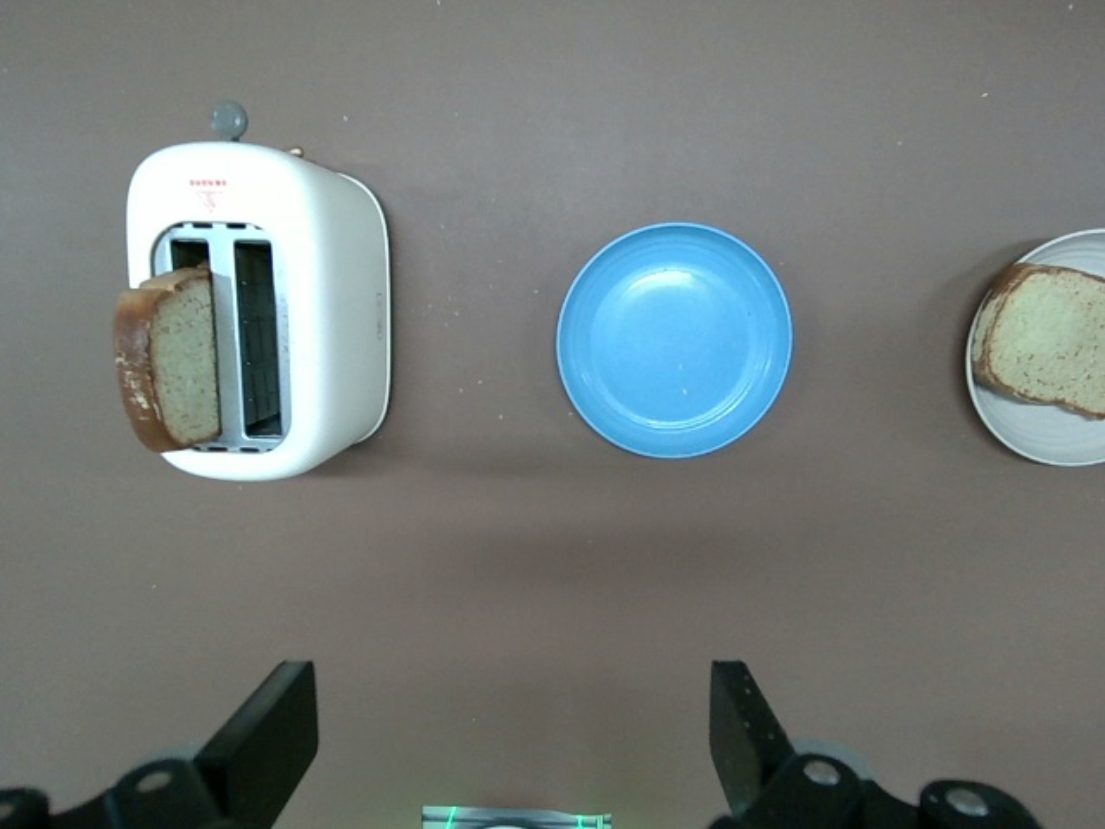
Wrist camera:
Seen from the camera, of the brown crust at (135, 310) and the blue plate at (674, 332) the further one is the blue plate.
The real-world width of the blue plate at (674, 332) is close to 19.8 centimetres.
